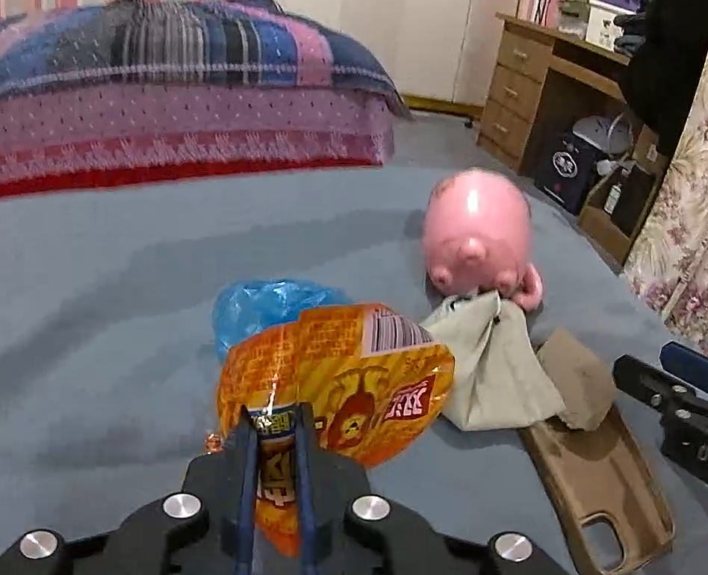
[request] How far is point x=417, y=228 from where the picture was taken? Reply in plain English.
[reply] From the viewpoint of this photo, point x=417, y=228 is 36.1 centimeters away.
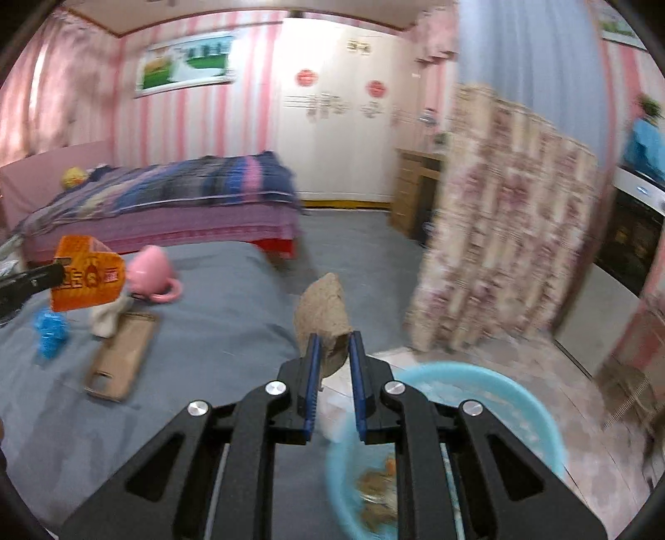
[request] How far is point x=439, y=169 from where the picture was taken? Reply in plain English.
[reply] From the viewpoint of this photo, point x=439, y=169 is 166.2 centimeters away.
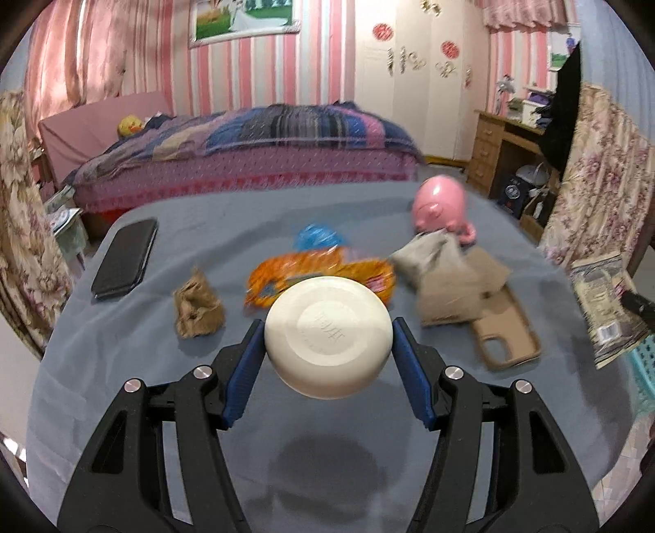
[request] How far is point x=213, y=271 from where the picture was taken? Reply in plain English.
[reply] From the viewpoint of this photo, point x=213, y=271 is 25.7 centimeters away.
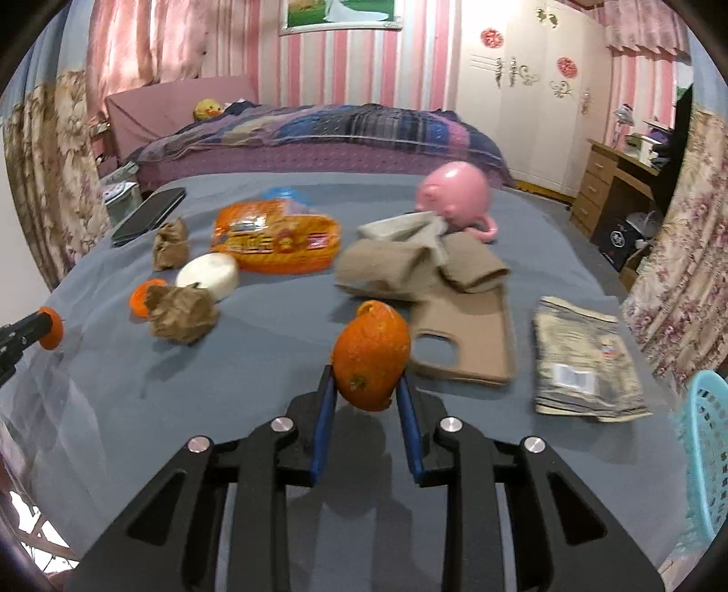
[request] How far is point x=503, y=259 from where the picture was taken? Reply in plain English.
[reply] From the viewpoint of this photo, point x=503, y=259 is 26.6 centimeters away.
